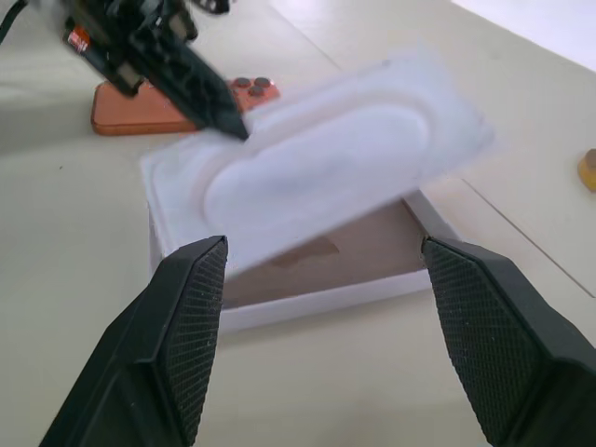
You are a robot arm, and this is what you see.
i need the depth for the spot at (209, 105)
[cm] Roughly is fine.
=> Along the camera's viewing axis, the spot at (209, 105) is 19 centimeters out.
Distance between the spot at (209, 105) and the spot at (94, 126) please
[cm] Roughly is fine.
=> The distance separating the spot at (209, 105) and the spot at (94, 126) is roughly 16 centimeters.
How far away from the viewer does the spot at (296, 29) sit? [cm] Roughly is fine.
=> From where the picture was taken, the spot at (296, 29) is about 52 centimeters away.
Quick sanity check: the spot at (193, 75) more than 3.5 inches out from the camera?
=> yes
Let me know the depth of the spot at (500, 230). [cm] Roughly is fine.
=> The spot at (500, 230) is at a depth of 26 centimeters.
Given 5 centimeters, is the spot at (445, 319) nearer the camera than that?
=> no
